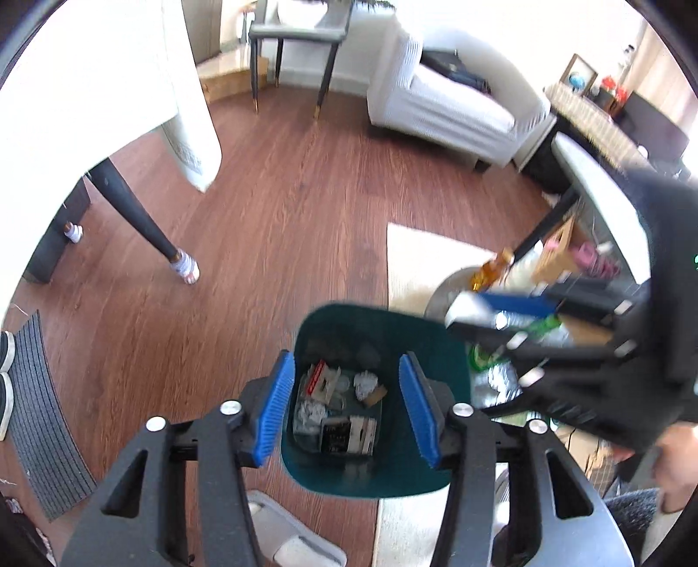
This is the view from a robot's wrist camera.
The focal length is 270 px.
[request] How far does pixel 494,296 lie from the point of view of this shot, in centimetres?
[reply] ~16.1 cm
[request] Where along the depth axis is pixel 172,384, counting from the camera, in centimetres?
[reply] ~45.6 cm
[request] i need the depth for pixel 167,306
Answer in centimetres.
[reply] ~53.0 cm
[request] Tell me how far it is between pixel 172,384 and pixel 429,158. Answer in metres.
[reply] ~1.241 m
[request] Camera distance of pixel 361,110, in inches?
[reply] ~46.5 in
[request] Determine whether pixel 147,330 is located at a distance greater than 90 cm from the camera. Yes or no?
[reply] no
